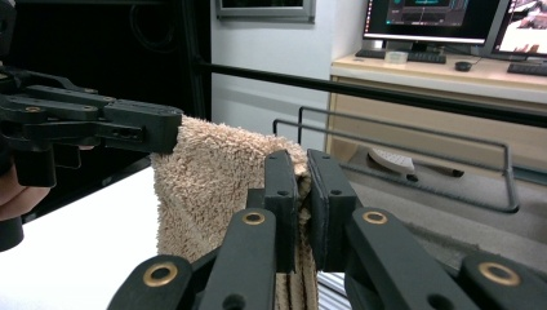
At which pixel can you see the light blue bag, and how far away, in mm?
This image doesn't seem to have a light blue bag in it.
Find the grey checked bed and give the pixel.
I don't see a grey checked bed.
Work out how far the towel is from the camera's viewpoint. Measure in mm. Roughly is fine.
151 mm
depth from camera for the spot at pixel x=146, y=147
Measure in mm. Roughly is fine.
162 mm
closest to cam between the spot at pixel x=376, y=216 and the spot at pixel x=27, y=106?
the spot at pixel x=376, y=216
